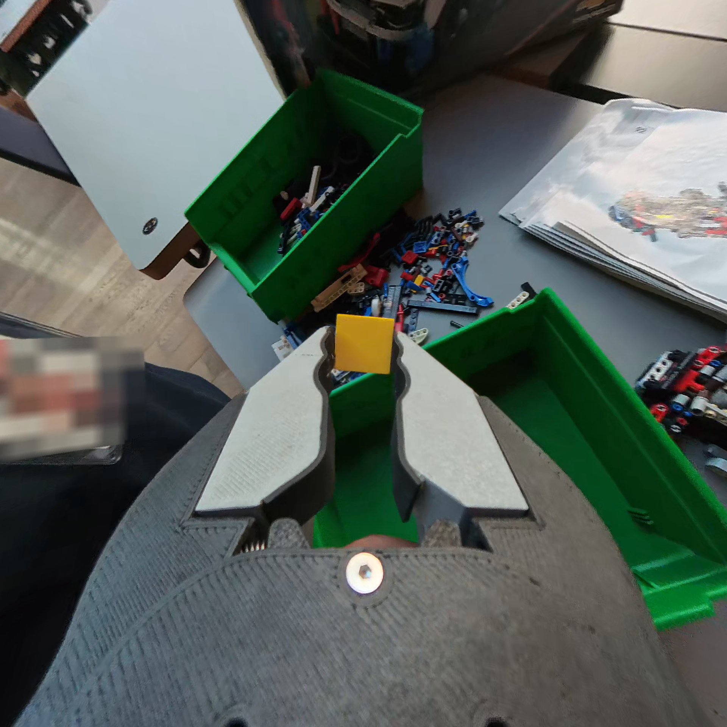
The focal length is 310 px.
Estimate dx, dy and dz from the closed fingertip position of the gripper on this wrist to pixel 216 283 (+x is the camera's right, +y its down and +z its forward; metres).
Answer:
(-0.254, -0.124, 0.376)

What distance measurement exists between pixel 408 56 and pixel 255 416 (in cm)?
56.4

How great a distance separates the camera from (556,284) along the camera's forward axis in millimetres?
338

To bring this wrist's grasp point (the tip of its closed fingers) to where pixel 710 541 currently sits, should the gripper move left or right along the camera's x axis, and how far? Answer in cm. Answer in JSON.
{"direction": "right", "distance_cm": 21.5}

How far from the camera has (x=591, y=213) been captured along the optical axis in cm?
33.3

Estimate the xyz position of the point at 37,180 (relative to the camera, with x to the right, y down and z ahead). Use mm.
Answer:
(-3017, -1695, 2824)

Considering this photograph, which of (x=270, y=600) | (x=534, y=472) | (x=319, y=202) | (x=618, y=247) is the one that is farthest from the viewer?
(x=319, y=202)

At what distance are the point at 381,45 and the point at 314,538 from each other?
2.001ft

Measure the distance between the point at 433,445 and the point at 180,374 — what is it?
395 mm

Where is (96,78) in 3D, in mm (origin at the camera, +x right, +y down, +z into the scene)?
(-746, -796, 853)

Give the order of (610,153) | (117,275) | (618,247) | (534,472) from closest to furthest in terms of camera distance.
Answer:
1. (534,472)
2. (618,247)
3. (610,153)
4. (117,275)

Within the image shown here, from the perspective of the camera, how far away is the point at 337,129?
49.4 centimetres

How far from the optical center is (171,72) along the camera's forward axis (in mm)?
692

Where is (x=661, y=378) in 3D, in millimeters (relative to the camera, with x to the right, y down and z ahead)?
(256, 13, 262)

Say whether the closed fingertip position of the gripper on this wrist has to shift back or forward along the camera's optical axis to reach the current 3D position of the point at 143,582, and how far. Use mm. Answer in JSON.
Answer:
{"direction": "back", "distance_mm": 101}

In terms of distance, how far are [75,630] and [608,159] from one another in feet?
1.709

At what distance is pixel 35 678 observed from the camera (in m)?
0.164

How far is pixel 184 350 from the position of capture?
4.977 feet

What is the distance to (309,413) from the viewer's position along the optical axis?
87 mm

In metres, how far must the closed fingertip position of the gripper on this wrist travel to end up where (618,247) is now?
0.318

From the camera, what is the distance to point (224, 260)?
0.456 meters

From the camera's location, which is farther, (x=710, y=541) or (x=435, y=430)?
(x=710, y=541)

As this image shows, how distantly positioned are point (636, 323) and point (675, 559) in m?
0.203

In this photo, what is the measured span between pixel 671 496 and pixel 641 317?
178mm

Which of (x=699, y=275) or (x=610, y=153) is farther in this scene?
(x=610, y=153)

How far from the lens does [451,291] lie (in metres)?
0.376

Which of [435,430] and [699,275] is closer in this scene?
[435,430]
